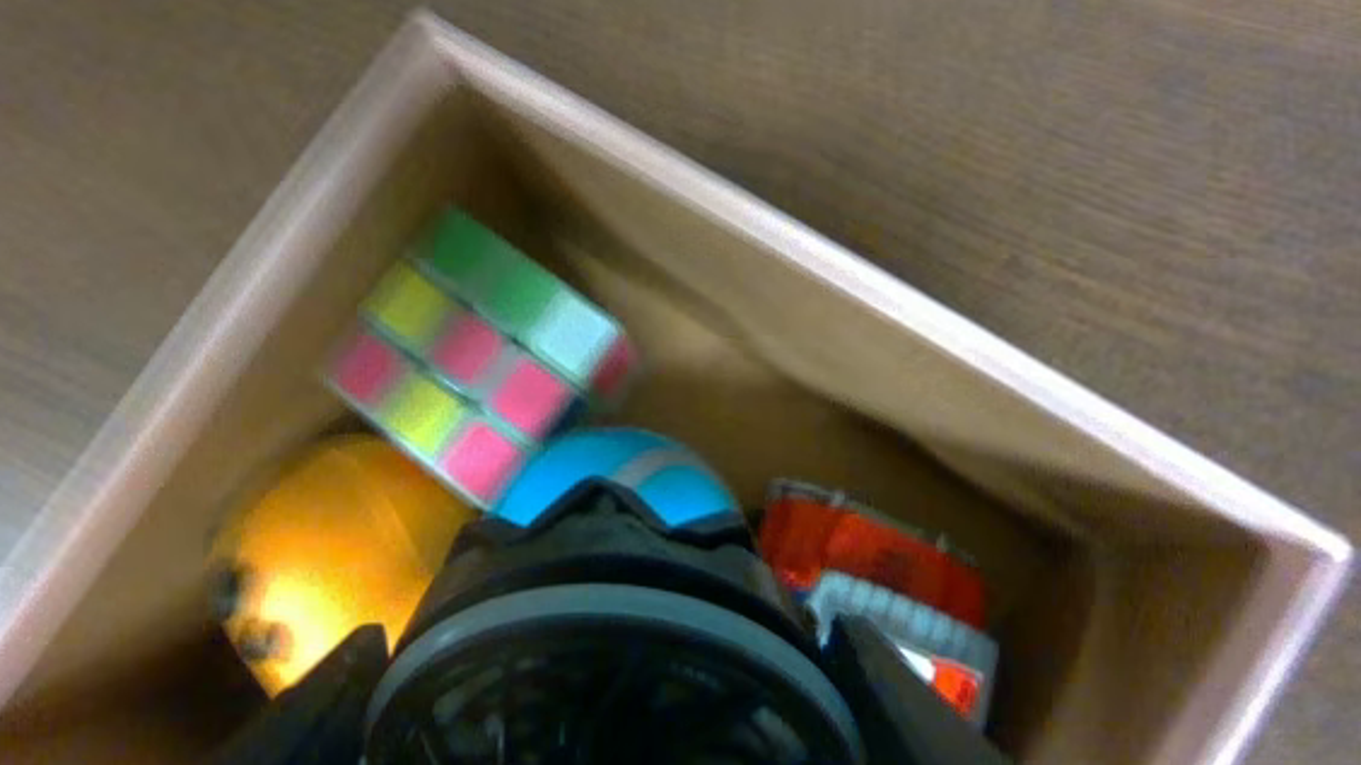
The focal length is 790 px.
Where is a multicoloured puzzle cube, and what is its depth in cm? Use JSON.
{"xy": [483, 355], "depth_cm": 19.9}
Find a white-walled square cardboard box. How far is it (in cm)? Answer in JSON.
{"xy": [1164, 597], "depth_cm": 15.1}
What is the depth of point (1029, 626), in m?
0.204
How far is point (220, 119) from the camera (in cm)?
29.8
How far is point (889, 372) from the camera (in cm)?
17.8
